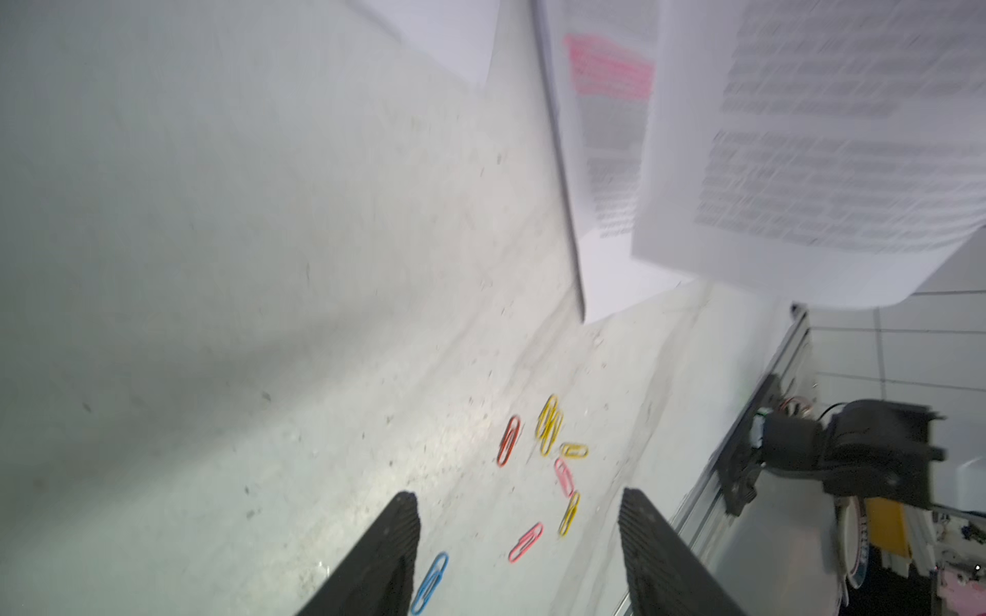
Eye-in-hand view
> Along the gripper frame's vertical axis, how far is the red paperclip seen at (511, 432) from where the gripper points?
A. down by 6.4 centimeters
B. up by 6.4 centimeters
A. down by 6.4 centimeters
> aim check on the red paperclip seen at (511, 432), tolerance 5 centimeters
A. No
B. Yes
A. No
